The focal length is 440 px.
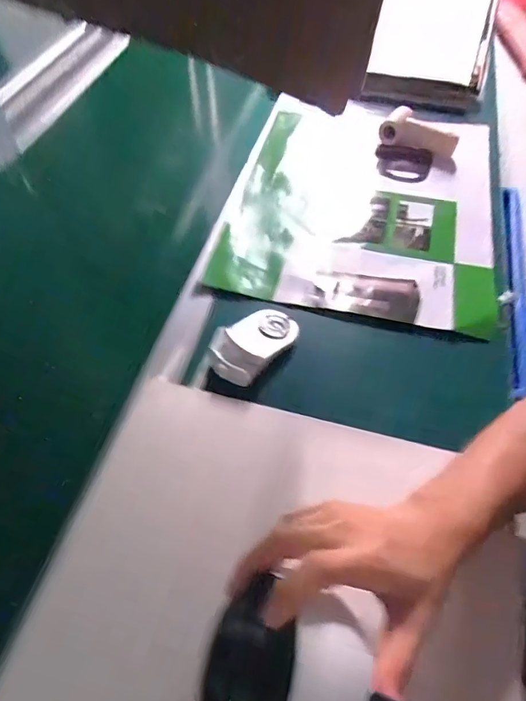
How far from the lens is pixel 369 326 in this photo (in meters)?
0.541

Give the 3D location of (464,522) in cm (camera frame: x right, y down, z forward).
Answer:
(14.6, 12.5, 31.6)

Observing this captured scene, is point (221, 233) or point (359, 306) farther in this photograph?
point (221, 233)

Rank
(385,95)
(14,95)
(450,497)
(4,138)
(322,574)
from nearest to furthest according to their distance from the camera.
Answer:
(322,574) < (450,497) < (14,95) < (4,138) < (385,95)

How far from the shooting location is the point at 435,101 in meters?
0.900

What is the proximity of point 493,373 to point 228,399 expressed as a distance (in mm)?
319

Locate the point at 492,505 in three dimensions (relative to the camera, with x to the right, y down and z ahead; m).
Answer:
(0.174, 0.119, 0.335)

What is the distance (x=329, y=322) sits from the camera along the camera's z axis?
1.785ft

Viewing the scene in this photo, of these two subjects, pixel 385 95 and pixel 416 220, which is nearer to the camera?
pixel 416 220

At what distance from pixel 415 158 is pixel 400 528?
0.646m

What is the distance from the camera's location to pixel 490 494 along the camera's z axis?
343mm

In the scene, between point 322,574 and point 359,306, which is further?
point 359,306

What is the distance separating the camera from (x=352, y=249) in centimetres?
62.1

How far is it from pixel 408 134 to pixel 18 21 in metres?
0.585

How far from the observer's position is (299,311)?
1.799 feet

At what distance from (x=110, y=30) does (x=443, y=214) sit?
1.644ft

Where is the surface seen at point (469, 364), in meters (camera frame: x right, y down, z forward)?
(0.245, 0.019, 0.535)

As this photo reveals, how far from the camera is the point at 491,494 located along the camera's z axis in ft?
1.129

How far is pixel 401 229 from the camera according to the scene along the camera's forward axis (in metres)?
0.655

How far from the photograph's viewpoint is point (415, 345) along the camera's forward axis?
539 millimetres

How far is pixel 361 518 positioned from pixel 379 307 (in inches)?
12.32

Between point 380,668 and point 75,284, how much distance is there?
933 mm

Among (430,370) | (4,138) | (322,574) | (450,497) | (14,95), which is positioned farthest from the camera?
(4,138)
